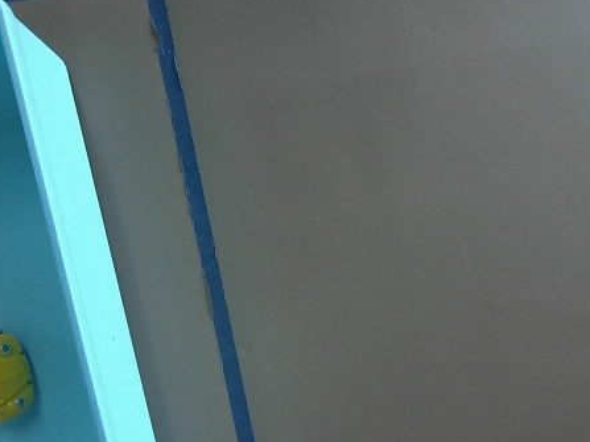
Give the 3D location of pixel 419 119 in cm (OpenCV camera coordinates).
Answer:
(7.4, -6.1, 36.4)

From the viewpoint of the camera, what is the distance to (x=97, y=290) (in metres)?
0.312

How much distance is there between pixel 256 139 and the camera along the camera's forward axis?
36.0 centimetres

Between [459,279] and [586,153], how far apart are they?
0.357 feet

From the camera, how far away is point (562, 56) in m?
0.364

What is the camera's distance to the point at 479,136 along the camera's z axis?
0.366m

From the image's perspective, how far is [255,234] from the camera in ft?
1.198

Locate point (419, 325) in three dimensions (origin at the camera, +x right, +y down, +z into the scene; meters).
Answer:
(0.076, 0.064, 0.375)

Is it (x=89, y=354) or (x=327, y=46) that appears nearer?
(x=89, y=354)

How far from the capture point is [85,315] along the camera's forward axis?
276mm

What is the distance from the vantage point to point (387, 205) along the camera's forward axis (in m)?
0.367

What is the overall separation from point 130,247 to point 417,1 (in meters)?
0.224

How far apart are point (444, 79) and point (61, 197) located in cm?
22.5

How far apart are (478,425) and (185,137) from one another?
251 millimetres

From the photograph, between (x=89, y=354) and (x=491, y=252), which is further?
(x=491, y=252)

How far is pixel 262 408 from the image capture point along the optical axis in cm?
37.4

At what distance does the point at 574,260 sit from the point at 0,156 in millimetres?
348

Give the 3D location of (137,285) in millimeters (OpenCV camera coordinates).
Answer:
(-93, 38, 365)

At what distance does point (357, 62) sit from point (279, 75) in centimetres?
4.7

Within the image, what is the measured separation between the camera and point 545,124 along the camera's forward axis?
367 mm
